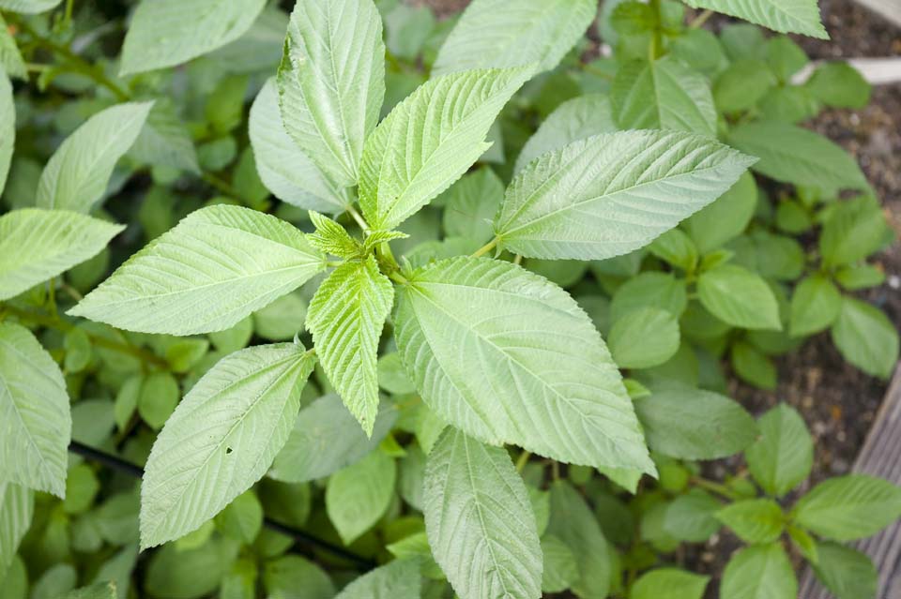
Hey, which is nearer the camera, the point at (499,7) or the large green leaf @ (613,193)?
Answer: large green leaf @ (613,193)
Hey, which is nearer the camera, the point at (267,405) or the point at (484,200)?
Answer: point at (267,405)
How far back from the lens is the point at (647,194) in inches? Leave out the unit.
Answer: 17.6
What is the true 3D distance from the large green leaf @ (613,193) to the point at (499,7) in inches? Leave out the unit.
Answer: 6.3
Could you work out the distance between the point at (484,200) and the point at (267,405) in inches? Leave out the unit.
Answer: 10.6
